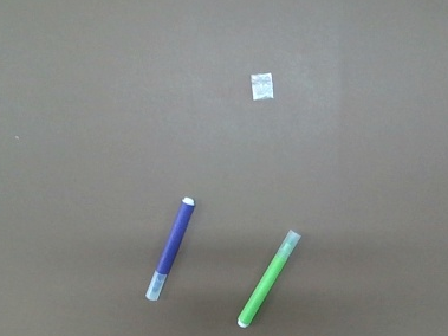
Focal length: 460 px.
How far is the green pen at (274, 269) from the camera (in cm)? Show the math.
Actual size ≈ 13.3 cm
Edge pixels: (240, 327), (296, 232)
Size in the image = √((296 - 240)² + (327 - 232)²) = 110 px
Distance = focal length · actual size / size in the image = 460 · 13.3 / 110 = 55.6 cm
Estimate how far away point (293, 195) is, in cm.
54.4
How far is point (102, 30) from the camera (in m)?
0.534
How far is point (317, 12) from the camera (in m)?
0.524
